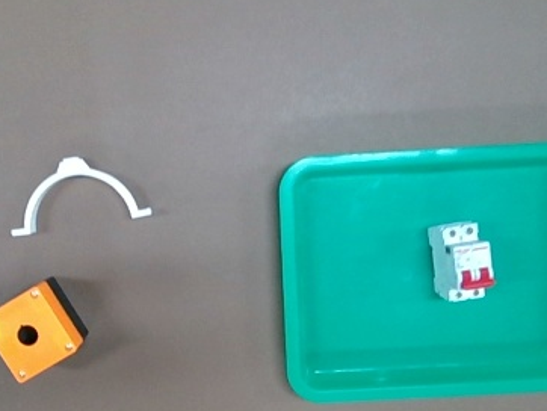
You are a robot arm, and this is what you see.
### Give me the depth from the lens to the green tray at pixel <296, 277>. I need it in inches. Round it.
24 inches

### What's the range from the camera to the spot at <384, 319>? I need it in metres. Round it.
0.65 metres

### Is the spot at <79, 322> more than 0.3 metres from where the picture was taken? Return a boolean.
true

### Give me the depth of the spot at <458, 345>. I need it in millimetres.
660 millimetres

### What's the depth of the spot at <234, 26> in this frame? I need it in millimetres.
617 millimetres

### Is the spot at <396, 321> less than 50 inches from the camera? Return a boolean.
true

